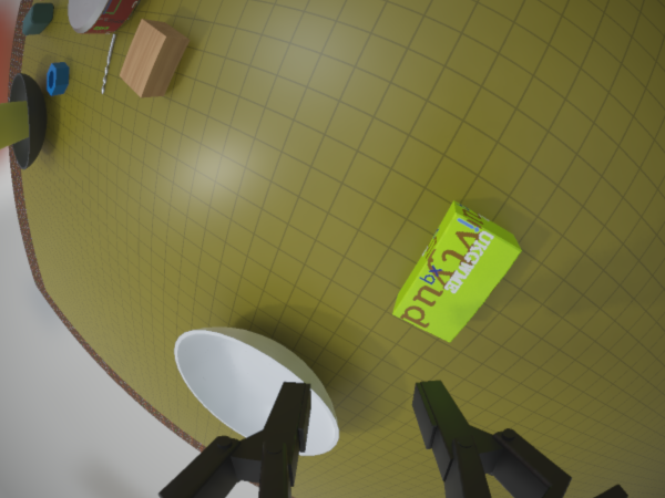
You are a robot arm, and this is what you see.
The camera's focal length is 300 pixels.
- Based on this photo, what's the distance between the cup at 18,130 and the nut at 60,79?
1) 11 centimeters
2) 5 centimeters
- 1)
- So how far away from us is the bowl at 251,381 in this picture?
1) 50 centimeters
2) 26 centimeters
- 2)
- I want to know how far the box at 456,272 is from the camera.
1) 7 centimeters
2) 13 centimeters
- 2)
